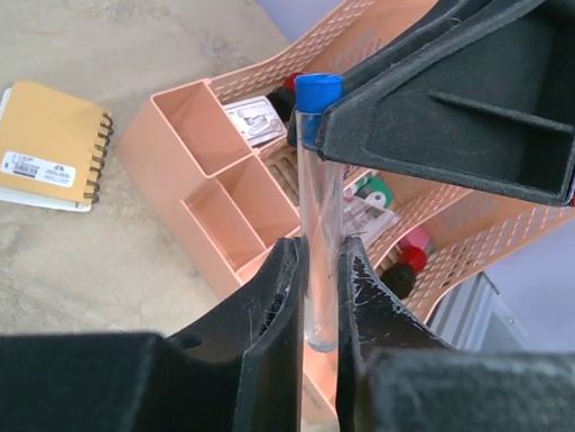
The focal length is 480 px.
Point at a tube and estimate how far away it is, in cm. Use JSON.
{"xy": [317, 86], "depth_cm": 12.5}
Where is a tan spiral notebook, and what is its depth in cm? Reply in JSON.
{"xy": [44, 157], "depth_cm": 39.0}
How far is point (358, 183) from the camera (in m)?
0.63
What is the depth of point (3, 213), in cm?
36.2
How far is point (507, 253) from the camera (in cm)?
53.1
